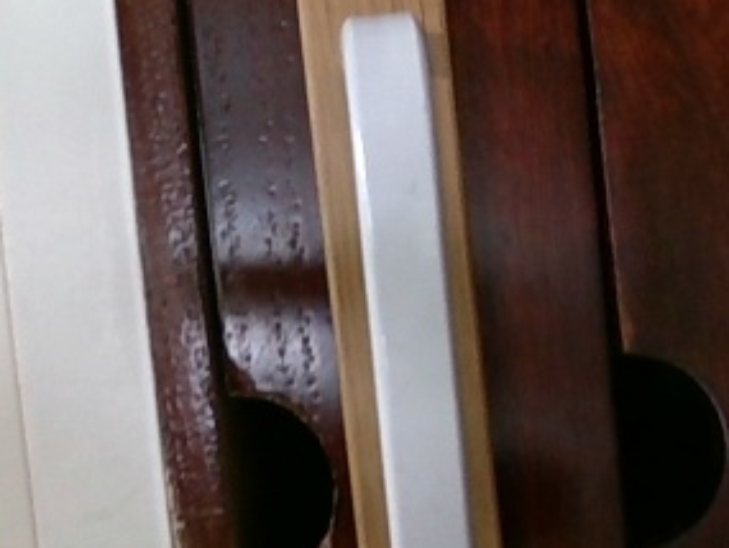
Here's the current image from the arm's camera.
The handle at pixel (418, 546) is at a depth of 6.8 in.
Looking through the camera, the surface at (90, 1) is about 8.1 in away.
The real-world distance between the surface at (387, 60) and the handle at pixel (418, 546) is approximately 3.3 in.
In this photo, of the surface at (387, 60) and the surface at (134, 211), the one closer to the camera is the surface at (387, 60).
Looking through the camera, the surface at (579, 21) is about 8.0 in away.
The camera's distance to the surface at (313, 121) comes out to 8.0 in.
